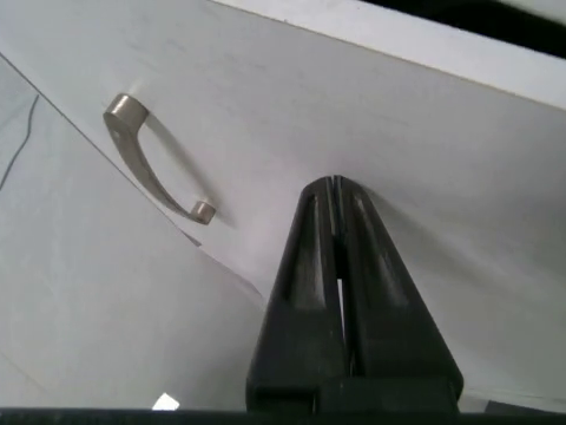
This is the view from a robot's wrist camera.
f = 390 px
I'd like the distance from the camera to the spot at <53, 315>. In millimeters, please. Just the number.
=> 979
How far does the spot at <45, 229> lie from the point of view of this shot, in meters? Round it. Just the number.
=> 1.06
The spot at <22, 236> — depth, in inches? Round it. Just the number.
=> 42
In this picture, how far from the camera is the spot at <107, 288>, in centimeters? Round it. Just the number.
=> 97
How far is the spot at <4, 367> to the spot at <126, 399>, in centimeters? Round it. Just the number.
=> 33
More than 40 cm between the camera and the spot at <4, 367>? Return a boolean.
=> true
